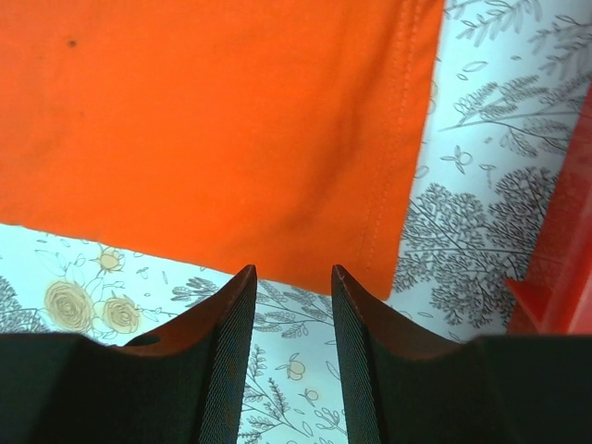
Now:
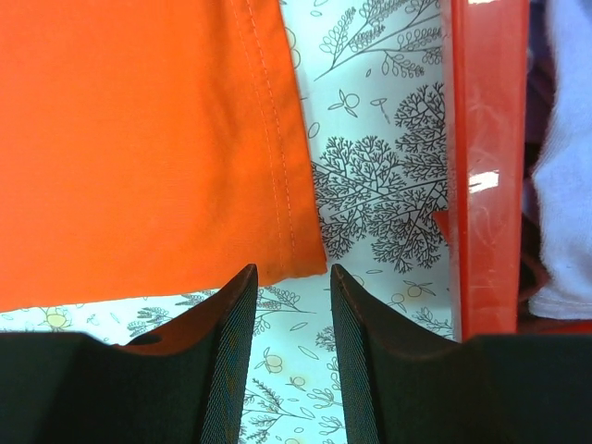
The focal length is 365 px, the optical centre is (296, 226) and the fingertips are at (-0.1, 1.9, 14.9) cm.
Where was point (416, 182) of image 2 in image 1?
[494, 247]
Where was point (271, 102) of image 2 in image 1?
[396, 136]
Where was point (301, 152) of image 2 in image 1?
[405, 187]
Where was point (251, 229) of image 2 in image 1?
[332, 240]
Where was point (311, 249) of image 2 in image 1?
[383, 275]
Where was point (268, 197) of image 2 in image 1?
[359, 216]
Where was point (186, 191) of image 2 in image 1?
[286, 187]
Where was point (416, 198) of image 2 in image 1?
[489, 261]
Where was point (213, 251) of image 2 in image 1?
[289, 247]
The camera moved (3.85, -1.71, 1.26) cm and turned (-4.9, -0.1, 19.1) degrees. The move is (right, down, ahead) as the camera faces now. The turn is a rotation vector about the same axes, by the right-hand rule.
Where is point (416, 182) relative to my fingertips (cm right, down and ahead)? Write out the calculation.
In image 1: (494, 247)
Lens distortion: small
Without the rotation = (494, 247) rotated by (4.9, 0.1, -19.1) degrees = (487, 150)
Disparity in x = 487 - 416 = 71 px
Pixels from centre = 487 - 296 = 191 px
Depth = (focal length * move right - pixels from centre * move ahead) / disparity = (365 * 3.85 - 191 * 1.26) / 71 = (1405.25 - 240.66) / 71 = 1164.59 / 71 = 16.4 cm
Right of the camera = (x - centre x) * depth / focal length = (416 - 296) * 16.4 / 365 = 5.4 cm
Down from the camera = (y - centre y) * depth / focal length = (182 - 226) * 16.4 / 365 = -2.0 cm
Offset = (right, down, depth) - fingertips = (5.4, -2.0, 16.4) - (-0.1, 1.9, 14.9) = (5.5, -3.9, 1.5) cm
Is that point where the fingertips would close? no
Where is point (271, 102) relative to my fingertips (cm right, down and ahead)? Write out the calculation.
In image 1: (396, 136)
Lens distortion: small
Without the rotation = (396, 136) rotated by (4.9, 0.1, -19.1) degrees = (358, 74)
Disparity in x = 358 - 271 = 87 px
Pixels from centre = 358 - 296 = 62 px
Depth = (focal length * move right - pixels from centre * move ahead) / disparity = (365 * 3.85 - 62 * 1.26) / 87 = (1405.25 - 78.12) / 87 = 1327.13 / 87 = 15.3 cm
Right of the camera = (x - centre x) * depth / focal length = (271 - 296) * 15.3 / 365 = -1.0 cm
Down from the camera = (y - centre y) * depth / focal length = (102 - 226) * 15.3 / 365 = -5.2 cm
Offset = (right, down, depth) - fingertips = (-1.0, -5.2, 15.3) - (-0.1, 1.9, 14.9) = (-0.9, -7.1, 0.4) cm
Is that point where the fingertips would close? no
